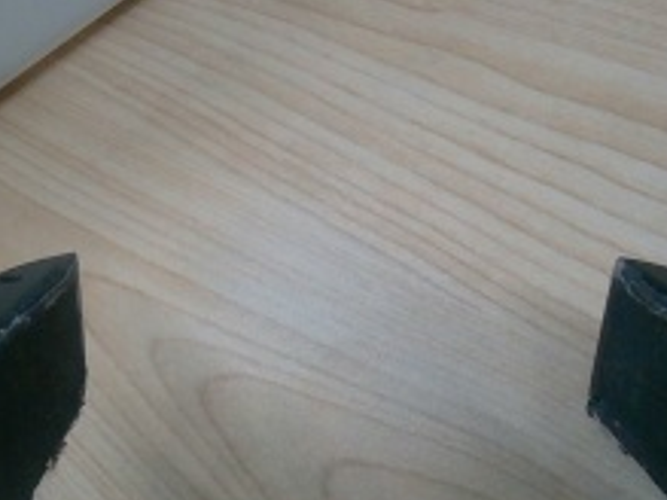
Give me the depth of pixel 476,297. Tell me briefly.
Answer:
It's roughly 5.4 inches from the lens.
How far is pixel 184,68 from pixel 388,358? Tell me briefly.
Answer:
It's about 4.4 inches.
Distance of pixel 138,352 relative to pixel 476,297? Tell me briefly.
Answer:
Roughly 2.8 inches.
